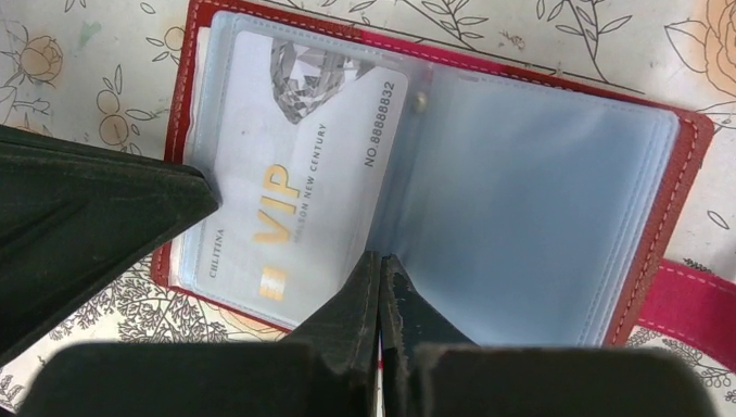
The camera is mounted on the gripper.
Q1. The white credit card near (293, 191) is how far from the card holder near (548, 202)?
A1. Estimated: 7.6 centimetres.

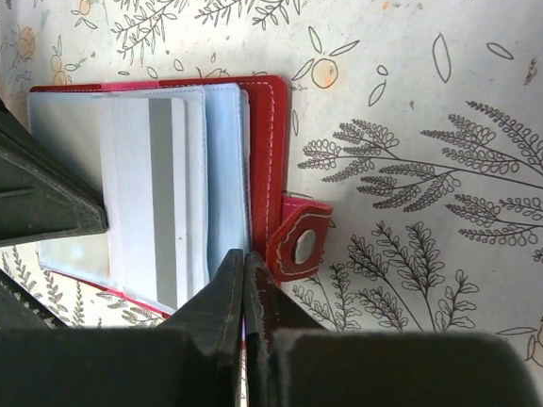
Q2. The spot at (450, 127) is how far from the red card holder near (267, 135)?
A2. Estimated: 5.7 centimetres.

